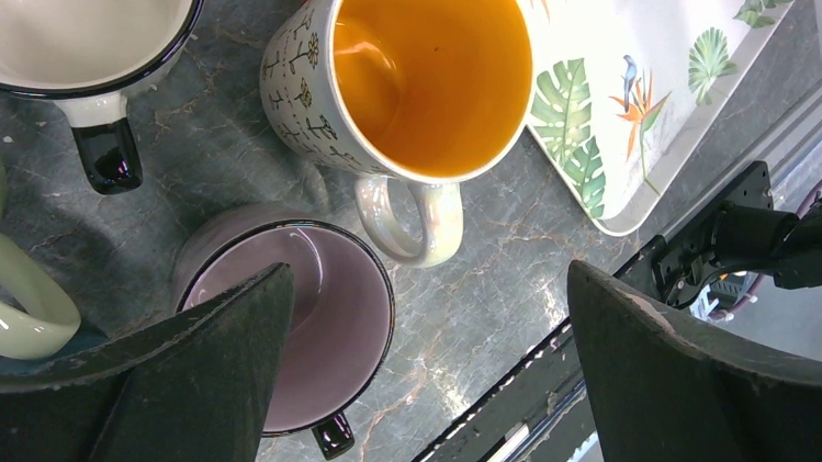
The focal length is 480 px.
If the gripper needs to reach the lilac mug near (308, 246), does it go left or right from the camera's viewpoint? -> left
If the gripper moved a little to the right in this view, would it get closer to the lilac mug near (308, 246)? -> no
